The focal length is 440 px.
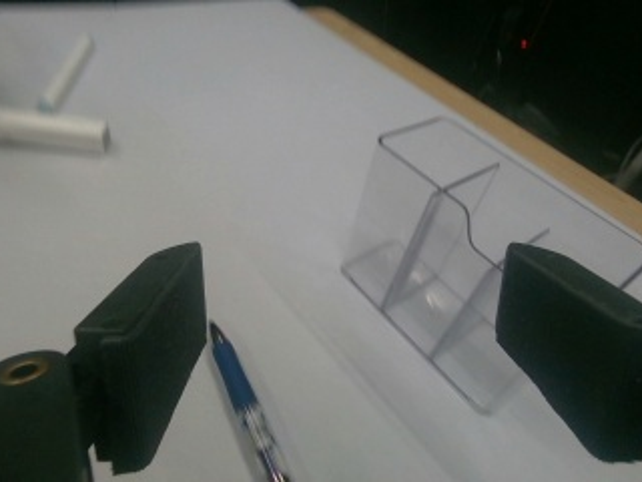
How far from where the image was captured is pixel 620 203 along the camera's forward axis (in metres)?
0.434

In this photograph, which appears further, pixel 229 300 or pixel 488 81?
pixel 488 81

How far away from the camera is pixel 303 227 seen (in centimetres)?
31.6

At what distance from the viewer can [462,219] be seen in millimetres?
203

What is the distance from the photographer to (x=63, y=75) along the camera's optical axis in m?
0.394

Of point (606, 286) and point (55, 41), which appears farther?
point (55, 41)

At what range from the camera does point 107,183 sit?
1.025 feet

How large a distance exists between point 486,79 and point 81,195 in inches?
80.27

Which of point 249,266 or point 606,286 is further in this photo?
point 249,266

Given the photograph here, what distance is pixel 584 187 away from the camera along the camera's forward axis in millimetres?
442

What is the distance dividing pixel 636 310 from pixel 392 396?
17.7cm

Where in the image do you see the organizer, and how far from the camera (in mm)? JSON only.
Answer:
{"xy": [472, 272], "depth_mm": 208}

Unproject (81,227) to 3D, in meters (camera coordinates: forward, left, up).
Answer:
(0.278, 0.157, 0.008)

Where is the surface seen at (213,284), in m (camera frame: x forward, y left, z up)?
(0.266, 0.066, -0.027)

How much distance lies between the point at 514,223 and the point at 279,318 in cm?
14.6

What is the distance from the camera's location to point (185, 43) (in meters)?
0.503

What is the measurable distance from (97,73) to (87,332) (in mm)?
444

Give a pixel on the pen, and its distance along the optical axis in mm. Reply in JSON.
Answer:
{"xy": [243, 402], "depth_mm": 208}

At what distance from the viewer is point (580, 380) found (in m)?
0.076
